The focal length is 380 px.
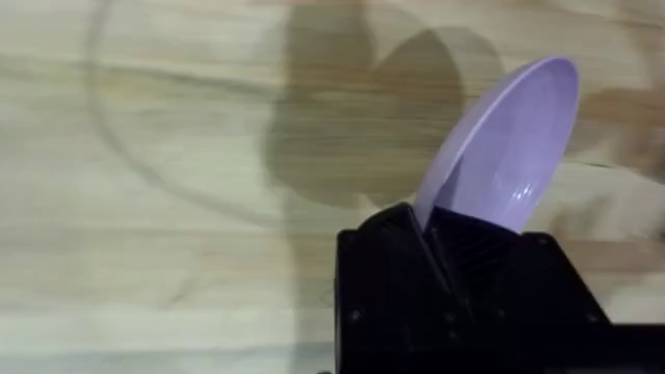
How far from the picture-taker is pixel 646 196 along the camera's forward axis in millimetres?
437

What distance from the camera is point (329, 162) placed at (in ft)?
1.180

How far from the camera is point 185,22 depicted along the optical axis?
30.1 centimetres

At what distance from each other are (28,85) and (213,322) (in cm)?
26.9

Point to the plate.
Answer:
[510, 145]

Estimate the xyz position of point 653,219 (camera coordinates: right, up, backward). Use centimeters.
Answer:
(38.6, -3.5, -45.1)

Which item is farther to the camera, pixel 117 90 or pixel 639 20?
pixel 639 20

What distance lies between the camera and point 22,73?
29.5cm

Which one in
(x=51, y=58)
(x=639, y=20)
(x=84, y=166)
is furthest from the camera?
(x=639, y=20)

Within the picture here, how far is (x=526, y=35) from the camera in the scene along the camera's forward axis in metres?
0.346

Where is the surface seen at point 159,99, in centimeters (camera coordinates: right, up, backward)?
(-14.2, 7.7, -31.7)

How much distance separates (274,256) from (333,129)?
141mm

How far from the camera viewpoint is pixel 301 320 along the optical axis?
41.7 centimetres

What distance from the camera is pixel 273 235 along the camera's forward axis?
0.376 meters

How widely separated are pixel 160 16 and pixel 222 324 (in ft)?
0.979

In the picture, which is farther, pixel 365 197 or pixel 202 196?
pixel 365 197

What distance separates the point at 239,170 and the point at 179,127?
6.3cm

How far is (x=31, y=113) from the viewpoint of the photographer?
0.305 metres
